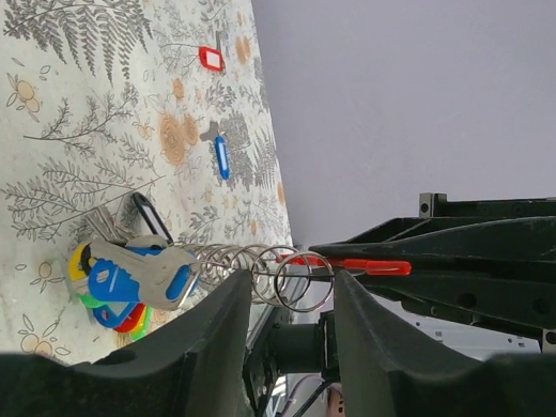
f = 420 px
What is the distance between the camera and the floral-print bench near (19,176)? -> 21.1 cm.
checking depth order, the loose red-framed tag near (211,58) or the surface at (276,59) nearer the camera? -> The loose red-framed tag near (211,58).
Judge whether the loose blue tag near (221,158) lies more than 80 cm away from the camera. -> No.
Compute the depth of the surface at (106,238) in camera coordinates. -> 26.7 cm.
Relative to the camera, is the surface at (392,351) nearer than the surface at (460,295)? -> Yes.
